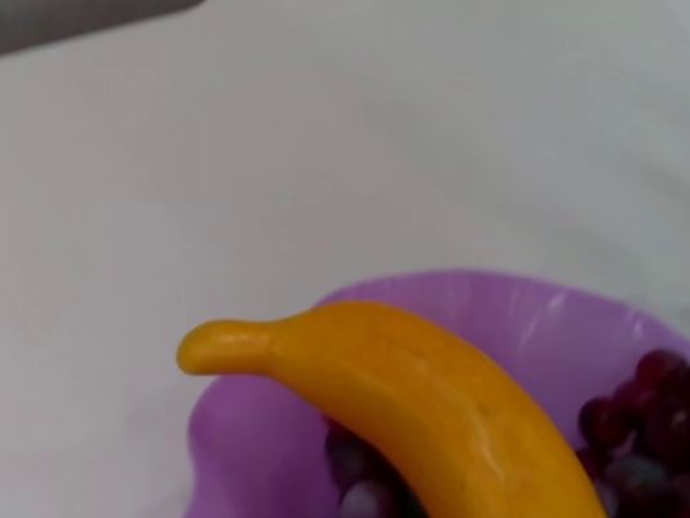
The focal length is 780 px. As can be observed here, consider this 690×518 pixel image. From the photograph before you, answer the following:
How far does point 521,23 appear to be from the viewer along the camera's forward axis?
1.835 feet

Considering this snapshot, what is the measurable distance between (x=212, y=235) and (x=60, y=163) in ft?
0.29

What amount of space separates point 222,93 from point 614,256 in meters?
0.23

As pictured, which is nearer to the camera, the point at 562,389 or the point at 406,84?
the point at 562,389

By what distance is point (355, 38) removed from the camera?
513 mm

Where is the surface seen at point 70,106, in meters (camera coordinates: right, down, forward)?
(-0.143, -0.080, 0.419)

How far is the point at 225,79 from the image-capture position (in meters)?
0.46

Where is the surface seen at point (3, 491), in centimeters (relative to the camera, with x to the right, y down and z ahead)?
(-11.2, 7.7, 26.4)

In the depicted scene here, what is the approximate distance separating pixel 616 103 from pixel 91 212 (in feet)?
1.06

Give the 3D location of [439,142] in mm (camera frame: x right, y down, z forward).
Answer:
(53, -65, 438)

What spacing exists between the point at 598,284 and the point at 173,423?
202 millimetres

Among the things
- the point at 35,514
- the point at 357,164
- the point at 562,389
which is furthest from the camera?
the point at 357,164

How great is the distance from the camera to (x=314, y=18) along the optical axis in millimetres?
524

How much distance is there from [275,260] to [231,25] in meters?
0.21

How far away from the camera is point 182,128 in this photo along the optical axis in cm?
41.9

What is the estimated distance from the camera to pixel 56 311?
0.32m

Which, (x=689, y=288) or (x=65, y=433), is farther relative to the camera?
(x=689, y=288)

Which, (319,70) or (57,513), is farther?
(319,70)

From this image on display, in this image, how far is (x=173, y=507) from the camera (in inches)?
10.43

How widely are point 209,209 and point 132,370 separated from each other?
9.9cm

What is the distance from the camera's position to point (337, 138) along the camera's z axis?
16.94 inches

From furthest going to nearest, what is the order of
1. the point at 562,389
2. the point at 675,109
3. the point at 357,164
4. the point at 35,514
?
1. the point at 675,109
2. the point at 357,164
3. the point at 562,389
4. the point at 35,514

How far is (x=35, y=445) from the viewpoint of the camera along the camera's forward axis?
0.28 m
